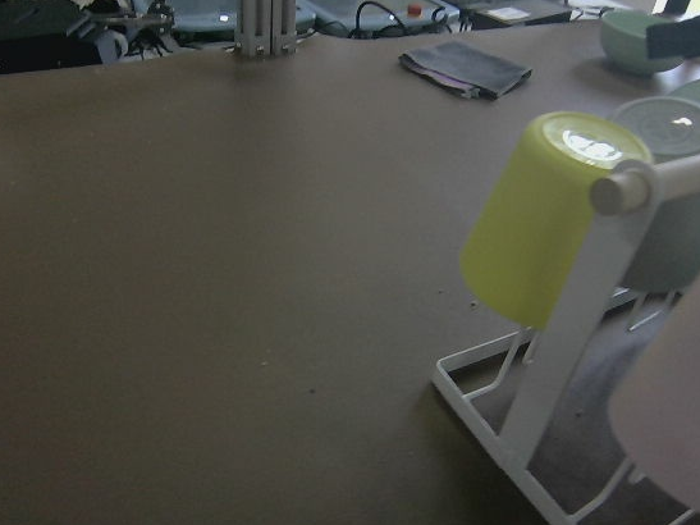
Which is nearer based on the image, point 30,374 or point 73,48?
point 30,374

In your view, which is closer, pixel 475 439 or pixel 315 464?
pixel 315 464

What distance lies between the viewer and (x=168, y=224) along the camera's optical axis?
50.6 centimetres

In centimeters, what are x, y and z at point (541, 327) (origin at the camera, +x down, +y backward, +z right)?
(3.2, -28.8, 9.3)

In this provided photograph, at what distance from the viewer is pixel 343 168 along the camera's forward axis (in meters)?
0.634

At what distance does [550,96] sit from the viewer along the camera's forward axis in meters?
0.869

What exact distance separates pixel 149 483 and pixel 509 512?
0.188 meters

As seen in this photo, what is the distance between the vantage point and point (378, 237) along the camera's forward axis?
52.9cm

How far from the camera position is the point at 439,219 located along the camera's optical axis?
568mm

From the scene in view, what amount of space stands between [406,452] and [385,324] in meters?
0.113

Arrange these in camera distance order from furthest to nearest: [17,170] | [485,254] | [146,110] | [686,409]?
[146,110], [17,170], [485,254], [686,409]

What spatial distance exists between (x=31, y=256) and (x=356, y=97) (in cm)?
49.1

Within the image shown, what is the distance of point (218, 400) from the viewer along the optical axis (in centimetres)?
35.4

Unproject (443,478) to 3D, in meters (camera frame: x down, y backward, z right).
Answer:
(0.119, -0.324, 0.051)

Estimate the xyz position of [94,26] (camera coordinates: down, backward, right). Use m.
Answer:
(-0.315, -0.805, -0.341)

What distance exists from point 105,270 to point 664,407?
378 millimetres

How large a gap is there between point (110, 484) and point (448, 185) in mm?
446

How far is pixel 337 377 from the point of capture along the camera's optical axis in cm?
38.0

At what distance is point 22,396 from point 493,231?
277 mm

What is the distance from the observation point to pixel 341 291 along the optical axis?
45.7cm

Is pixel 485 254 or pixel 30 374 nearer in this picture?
pixel 485 254

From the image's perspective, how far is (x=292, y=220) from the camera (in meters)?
0.534

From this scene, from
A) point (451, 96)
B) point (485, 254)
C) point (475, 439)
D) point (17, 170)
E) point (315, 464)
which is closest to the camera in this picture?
point (485, 254)
